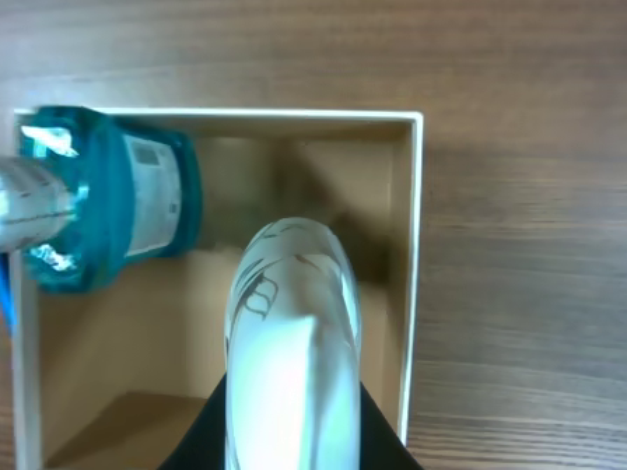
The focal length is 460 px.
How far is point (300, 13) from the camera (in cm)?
29.1
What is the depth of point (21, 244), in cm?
14.6
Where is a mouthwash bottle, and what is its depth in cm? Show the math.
Location: (88, 203)
Opposite edges: (40, 284), (86, 110)
Span in pixels = √((86 − 40)² + (284 − 110)²) = 180 px
Actual span ≈ 7.3 cm
Depth = focal length × actual span / span in pixels = 460 × 7.3 / 180 = 18.7 cm
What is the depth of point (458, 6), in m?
0.281
